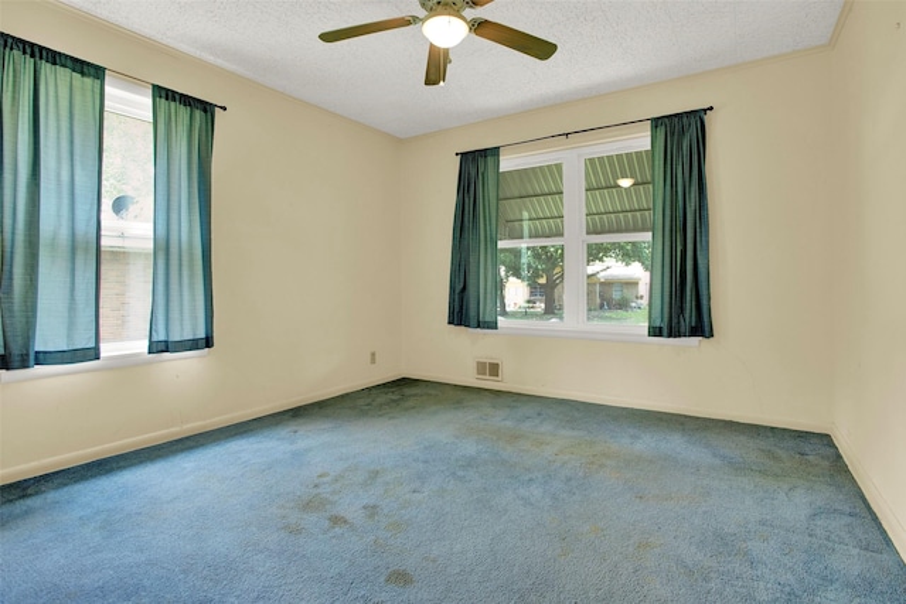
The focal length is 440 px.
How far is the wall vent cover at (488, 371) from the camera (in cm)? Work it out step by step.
Edges: (475, 370), (501, 370)
Physical span ≈ 27.4 cm
Span in the image = 501 - 475 = 26 px
Distance = focal length · physical span / span in the image = 440 · 27.4 / 26 = 463.7 cm
